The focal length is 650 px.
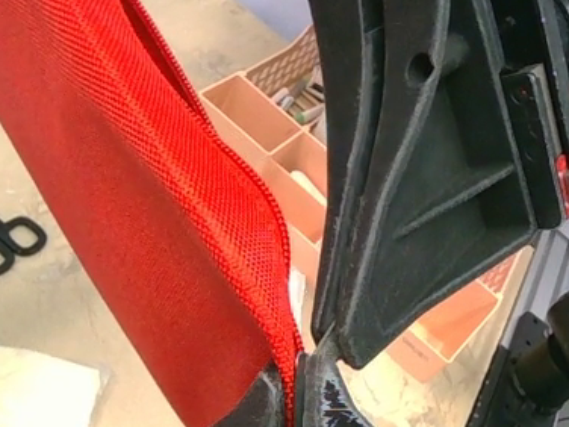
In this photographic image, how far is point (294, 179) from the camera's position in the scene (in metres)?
0.608

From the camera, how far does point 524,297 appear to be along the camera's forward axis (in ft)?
2.458

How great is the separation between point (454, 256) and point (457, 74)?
0.053 meters

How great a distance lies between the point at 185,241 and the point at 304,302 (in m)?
0.462

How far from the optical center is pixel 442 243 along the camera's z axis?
18.9cm

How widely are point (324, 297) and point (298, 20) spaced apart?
0.786 metres

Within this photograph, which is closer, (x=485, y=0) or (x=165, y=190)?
(x=165, y=190)

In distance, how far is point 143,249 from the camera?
153mm

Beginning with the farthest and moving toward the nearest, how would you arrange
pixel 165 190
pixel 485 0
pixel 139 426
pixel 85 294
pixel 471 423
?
pixel 471 423
pixel 85 294
pixel 139 426
pixel 485 0
pixel 165 190

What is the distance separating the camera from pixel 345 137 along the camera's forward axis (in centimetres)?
18.9

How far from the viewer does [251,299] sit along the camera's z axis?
0.136m

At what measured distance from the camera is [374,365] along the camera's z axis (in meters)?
0.588

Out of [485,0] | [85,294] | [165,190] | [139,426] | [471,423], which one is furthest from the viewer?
[471,423]

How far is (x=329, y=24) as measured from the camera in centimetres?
20.2

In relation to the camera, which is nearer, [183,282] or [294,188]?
[183,282]

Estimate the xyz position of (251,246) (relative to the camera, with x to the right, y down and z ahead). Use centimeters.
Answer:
(-0.7, 0.7, 14.4)

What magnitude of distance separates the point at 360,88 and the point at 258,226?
0.210ft

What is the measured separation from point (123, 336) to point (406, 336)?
0.249m

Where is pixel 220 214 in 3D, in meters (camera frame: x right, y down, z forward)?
(-0.014, 0.000, 0.146)

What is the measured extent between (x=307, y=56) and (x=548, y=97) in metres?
0.608

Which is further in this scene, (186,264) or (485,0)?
(485,0)

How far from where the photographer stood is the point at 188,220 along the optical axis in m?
0.144

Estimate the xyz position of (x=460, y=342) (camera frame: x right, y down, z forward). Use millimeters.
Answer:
(164, 120, 585)
